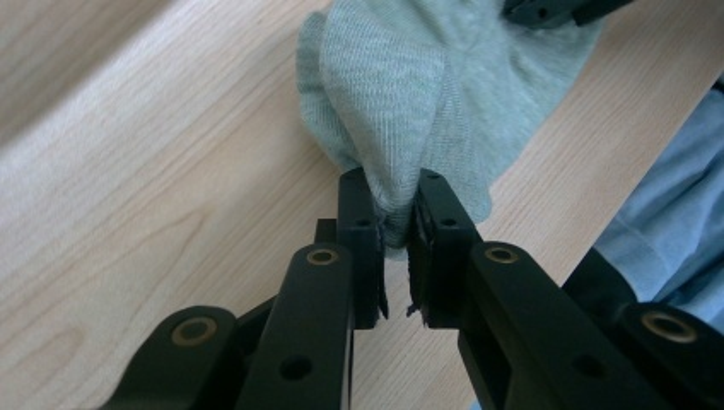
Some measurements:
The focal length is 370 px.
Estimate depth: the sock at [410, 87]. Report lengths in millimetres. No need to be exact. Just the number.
94
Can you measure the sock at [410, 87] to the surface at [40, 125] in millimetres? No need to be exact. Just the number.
103
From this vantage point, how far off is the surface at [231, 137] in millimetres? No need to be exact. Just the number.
117
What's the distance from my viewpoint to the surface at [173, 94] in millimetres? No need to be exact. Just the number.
112
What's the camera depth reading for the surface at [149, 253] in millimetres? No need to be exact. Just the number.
112
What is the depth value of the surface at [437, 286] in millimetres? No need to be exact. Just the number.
81
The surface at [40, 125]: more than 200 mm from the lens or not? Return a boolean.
False
